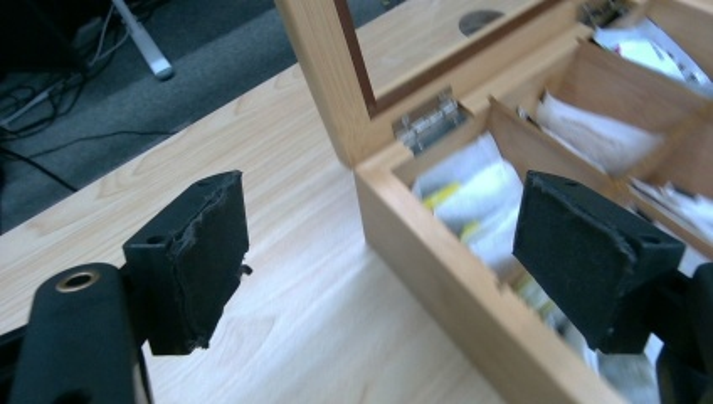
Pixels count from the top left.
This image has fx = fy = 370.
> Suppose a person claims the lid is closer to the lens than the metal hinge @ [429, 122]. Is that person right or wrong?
wrong
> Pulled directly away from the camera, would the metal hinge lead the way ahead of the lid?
no
